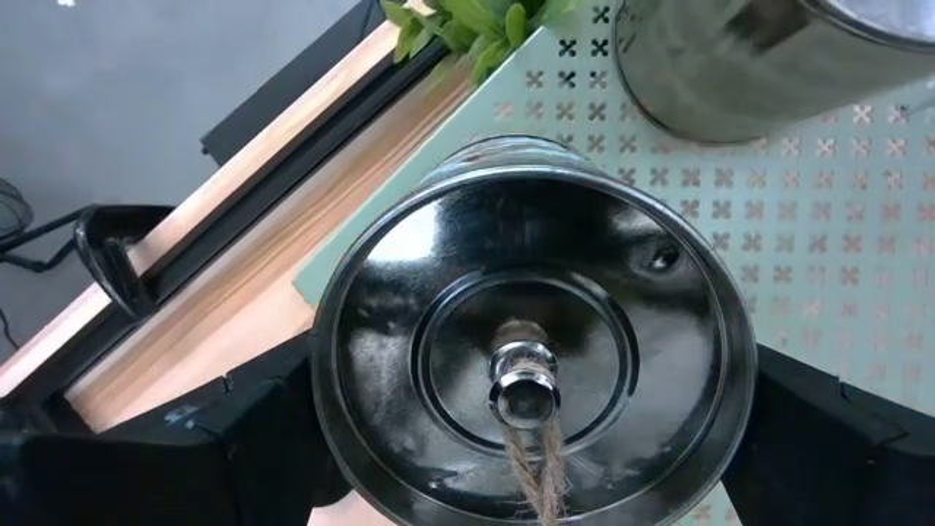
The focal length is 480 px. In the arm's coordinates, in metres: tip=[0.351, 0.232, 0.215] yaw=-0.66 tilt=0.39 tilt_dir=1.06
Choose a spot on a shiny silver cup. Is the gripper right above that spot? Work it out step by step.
Shiny silver cup: pixel (528, 351)
Going straight down, the gripper lands at: (514, 350)
Offset right in the image ≈ 0.001 m
Offset up in the image ≈ 0.005 m
Image right, in the arm's axes = (cos(yaw), sin(yaw)) = (cos(-0.66), sin(-0.66)) = (0.790, -0.613)
Image up, in the arm's axes = (-sin(yaw), cos(yaw)) = (0.613, 0.790)
Move = offset right × image right + offset up × image up = 0.001 × (0.790, -0.613) + 0.005 × (0.613, 0.790) = (0.004, 0.003) m
New position = tip + move = (0.351, 0.232) + (0.004, 0.003) = (0.355, 0.235) m
Distance to move = √(0.004² + 0.003²) = 0.005 m
Lined up (within 0.02 m)? 0.005 < 0.02, so yes
